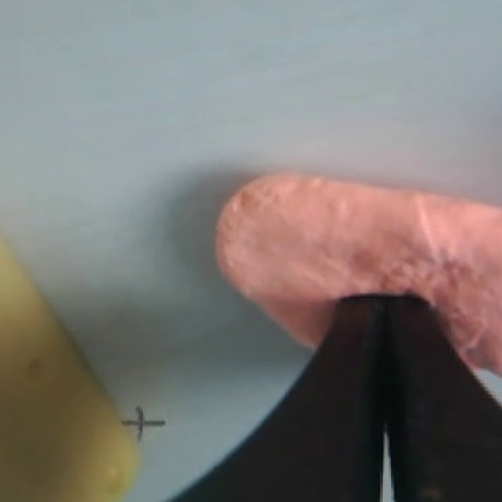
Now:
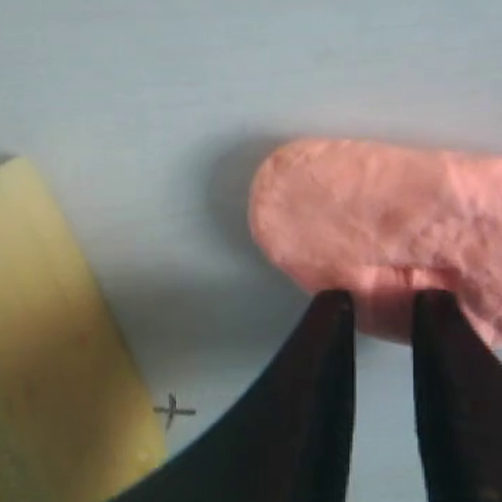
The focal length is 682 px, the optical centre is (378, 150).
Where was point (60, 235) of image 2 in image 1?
[2, 264]
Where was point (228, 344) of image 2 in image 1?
[192, 359]
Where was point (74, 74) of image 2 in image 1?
out of view
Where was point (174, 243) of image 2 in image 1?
[125, 263]
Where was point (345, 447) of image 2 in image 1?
on the gripper
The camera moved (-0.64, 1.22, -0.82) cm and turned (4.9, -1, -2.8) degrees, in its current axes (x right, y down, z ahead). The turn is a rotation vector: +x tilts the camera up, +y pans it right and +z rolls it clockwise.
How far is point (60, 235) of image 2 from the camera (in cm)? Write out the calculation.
Same point in image 1: (2, 264)
Lens distortion: small
Corrected for the turn = (2, 264) rotated by (-4.9, 1, 2.8) degrees = (5, 305)
Disparity in y = 305 − 235 = 70 px
Pixels from centre = 305 − 150 = 155 px
Depth = (focal length × move down − pixels from centre × move ahead) / disparity = (682 × 1.22 − 155 × (-0.82)) / 70 = (832.04 − (-127.1)) / 70 = 959.14 / 70 = 13.7 cm
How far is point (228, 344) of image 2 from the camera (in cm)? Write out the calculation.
Same point in image 1: (192, 359)
Lens distortion: small
Corrected for the turn = (192, 359) rotated by (-4.9, 1, 2.8) degrees = (188, 414)
Disparity in y = 414 − 344 = 70 px
Pixels from centre = 414 − 150 = 264 px
Depth = (focal length × move down − pixels from centre × move ahead) / disparity = (682 × 1.22 − 264 × (-0.82)) / 70 = (832.04 − (-216.48)) / 70 = 1048.52 / 70 = 15.0 cm
